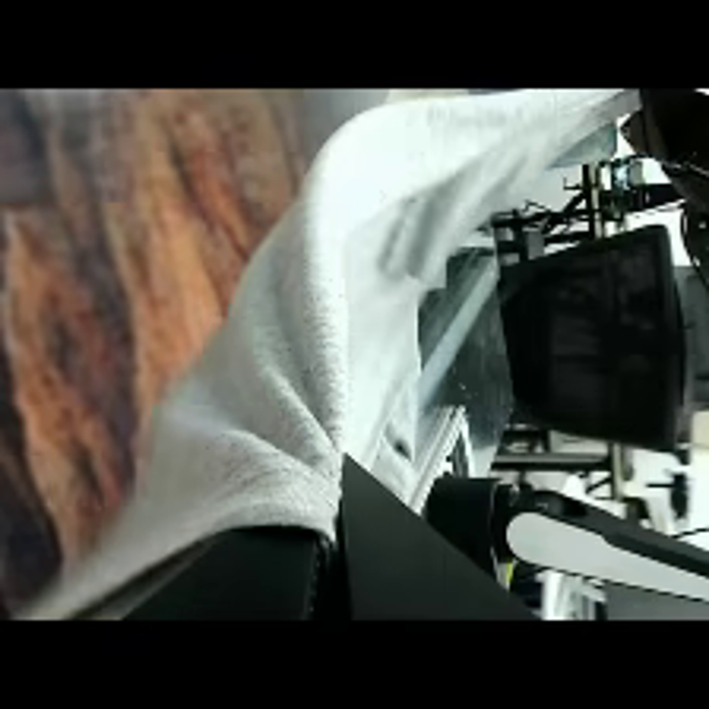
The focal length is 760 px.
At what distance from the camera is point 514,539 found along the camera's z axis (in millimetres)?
788

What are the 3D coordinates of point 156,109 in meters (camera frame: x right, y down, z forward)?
(-0.110, -0.163, 0.480)

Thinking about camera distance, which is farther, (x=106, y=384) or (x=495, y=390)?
(x=495, y=390)

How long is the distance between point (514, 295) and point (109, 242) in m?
1.52

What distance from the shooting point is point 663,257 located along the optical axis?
1606mm

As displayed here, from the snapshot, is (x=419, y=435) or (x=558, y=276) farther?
(x=558, y=276)

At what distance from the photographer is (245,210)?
1.840 ft

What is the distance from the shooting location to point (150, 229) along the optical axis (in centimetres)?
46.3

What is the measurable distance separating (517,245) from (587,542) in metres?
1.31

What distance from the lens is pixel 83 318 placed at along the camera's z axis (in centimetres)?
40.8

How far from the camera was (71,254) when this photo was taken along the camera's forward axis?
40.4cm

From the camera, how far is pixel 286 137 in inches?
24.89

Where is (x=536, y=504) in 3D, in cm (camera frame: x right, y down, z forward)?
(21.7, 14.6, 80.2)

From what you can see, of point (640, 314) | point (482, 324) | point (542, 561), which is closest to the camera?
point (542, 561)

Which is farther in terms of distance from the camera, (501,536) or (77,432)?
(501,536)

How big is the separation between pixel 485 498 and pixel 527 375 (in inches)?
41.77

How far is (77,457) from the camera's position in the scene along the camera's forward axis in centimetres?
39.9

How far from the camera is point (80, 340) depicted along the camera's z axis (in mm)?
406

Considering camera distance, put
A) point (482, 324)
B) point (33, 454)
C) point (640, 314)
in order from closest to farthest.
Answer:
point (33, 454), point (482, 324), point (640, 314)

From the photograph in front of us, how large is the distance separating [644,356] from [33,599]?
1.53m

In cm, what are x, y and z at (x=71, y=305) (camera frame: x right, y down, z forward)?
(-13.7, -3.3, 40.2)

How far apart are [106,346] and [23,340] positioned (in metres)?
0.05

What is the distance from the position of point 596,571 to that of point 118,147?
2.010 feet
